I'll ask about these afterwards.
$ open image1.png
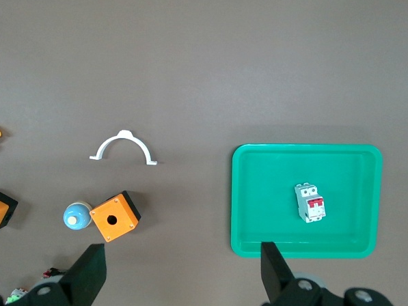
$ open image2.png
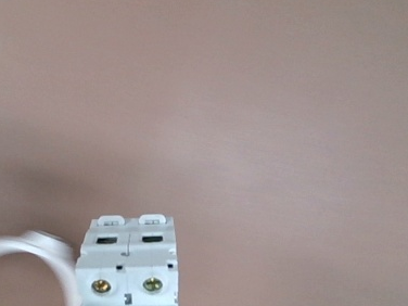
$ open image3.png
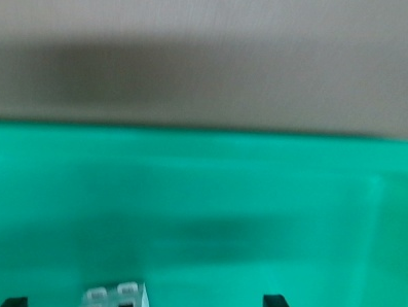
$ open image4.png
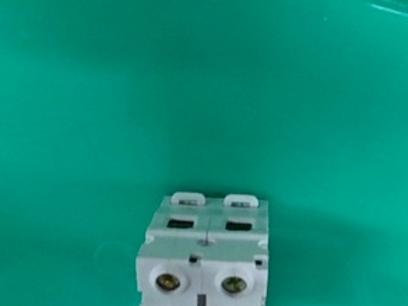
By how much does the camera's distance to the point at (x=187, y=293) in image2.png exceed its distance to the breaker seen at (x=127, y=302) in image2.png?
22.9 centimeters
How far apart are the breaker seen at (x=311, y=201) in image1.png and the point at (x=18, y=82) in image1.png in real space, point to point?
70.0 centimeters
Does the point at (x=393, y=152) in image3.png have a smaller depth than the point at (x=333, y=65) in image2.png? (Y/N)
Y
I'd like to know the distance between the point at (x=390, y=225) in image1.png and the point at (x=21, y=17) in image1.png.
97.2 centimeters
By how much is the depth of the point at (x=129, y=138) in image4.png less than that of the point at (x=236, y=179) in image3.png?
2.9 centimeters
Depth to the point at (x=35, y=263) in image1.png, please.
64.2 centimeters
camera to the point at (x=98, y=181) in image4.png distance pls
18.6 centimeters
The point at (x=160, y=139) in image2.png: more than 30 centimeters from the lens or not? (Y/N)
Y
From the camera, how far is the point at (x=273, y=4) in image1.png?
57.0 centimeters
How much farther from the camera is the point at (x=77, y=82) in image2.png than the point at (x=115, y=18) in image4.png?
20.0 centimeters
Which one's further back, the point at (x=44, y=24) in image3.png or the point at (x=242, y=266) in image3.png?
the point at (x=242, y=266) in image3.png
